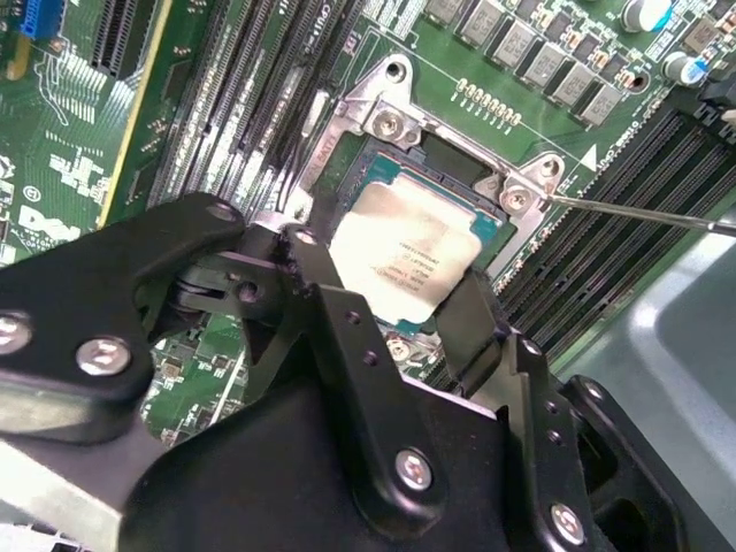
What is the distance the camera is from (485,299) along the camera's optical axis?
0.440ft

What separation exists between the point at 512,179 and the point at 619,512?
92 mm

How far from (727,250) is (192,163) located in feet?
0.576

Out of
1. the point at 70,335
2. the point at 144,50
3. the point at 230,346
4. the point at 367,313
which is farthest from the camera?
the point at 230,346

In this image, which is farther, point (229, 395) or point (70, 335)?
point (229, 395)

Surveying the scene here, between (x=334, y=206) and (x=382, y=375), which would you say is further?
(x=334, y=206)

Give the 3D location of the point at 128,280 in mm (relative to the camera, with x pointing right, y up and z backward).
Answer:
(-39, -1, -75)

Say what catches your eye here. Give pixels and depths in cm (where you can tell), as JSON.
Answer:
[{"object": "cpu", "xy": [403, 246], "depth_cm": 14.7}, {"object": "thin socket lever", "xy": [644, 212]}]

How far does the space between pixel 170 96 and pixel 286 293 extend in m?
0.061

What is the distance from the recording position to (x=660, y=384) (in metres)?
0.149

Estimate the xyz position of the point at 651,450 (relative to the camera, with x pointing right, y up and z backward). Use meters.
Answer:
(0.063, -0.039, -0.099)

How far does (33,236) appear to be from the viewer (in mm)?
152

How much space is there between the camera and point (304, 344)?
91 mm

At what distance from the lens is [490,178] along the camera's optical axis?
5.55 inches

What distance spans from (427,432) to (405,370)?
0.382ft

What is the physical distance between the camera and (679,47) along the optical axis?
124mm

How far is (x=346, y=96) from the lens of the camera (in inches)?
5.09

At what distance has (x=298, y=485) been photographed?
0.200 ft
